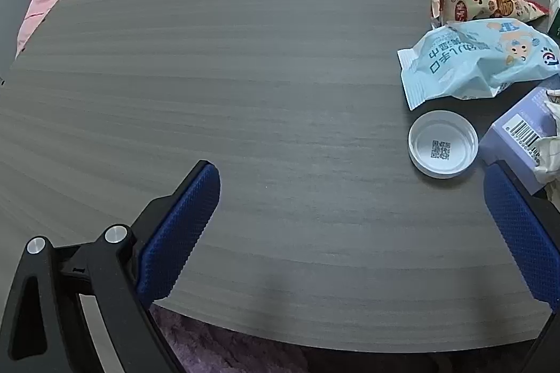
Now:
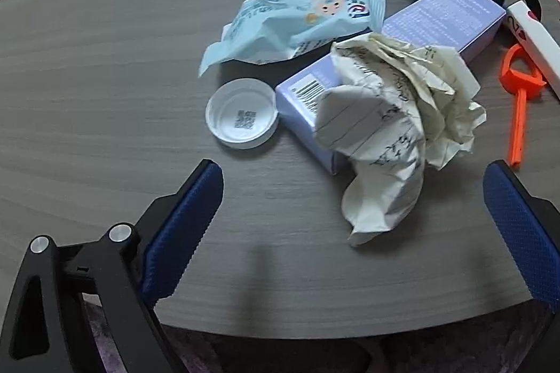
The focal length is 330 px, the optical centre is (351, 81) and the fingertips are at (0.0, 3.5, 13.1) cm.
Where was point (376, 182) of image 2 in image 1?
out of view
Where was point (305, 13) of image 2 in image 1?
[505, 55]
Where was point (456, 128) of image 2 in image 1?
out of view
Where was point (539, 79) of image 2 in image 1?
out of view
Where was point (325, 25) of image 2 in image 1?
[525, 69]
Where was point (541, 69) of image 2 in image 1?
out of view
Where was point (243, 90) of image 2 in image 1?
[437, 122]
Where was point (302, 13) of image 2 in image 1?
[503, 54]
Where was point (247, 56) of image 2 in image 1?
[459, 93]
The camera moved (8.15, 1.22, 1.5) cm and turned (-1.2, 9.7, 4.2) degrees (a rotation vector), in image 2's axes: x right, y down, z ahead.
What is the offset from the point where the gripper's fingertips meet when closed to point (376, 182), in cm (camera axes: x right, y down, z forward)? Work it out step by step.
In image 1: out of view, so can't triangulate
Estimated depth ≈ 12.8 cm
Right of the camera ≈ 1.0 cm
Down from the camera ≈ 4.1 cm
Offset = (right, down, depth) − fingertips = (1.0, 4.1, 12.8) − (0.0, 3.5, 13.1) = (1.0, 0.6, -0.3) cm
Between the fingers? yes
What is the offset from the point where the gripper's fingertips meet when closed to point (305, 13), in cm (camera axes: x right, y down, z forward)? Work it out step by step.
In image 1: (505, 55)
Lens distortion: too large to triangulate
Estimated depth ≈ 17.4 cm
Right of the camera = (x − centre x) × depth ÷ focal length = (305 − 351) × 17.4 ÷ 330 = -2.4 cm
Down from the camera = (y − centre y) × depth ÷ focal length = (13 − 81) × 17.4 ÷ 330 = -3.6 cm
Offset = (right, down, depth) − fingertips = (-2.4, -3.6, 17.4) − (0.0, 3.5, 13.1) = (-2.4, -7.1, 4.3) cm
Between the fingers? no
